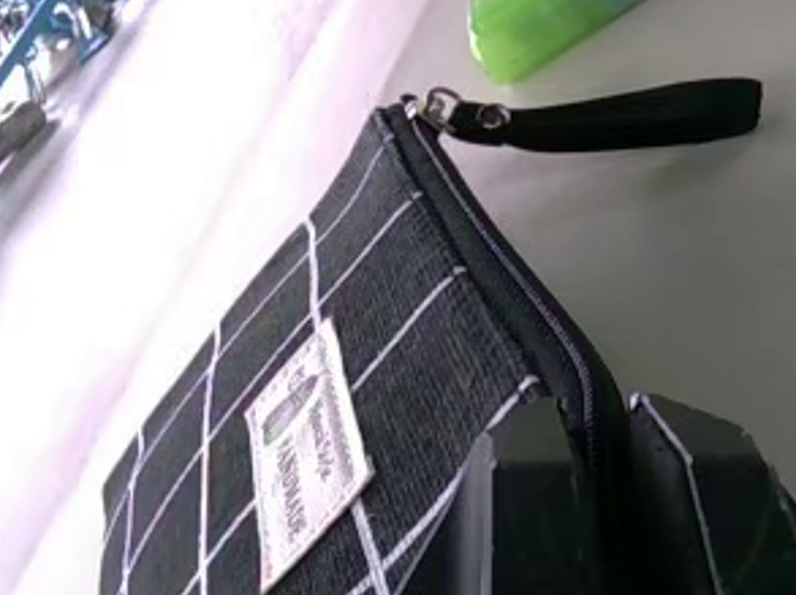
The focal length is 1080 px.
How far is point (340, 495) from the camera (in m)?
0.150
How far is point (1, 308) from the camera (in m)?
0.369
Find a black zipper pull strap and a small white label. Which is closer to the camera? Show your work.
Black zipper pull strap: pixel (715, 107), depth ≈ 19.4 cm
Small white label: pixel (311, 460), depth ≈ 16.3 cm
Depths: 16.3 < 19.4
Answer: small white label
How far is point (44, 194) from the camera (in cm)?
40.9
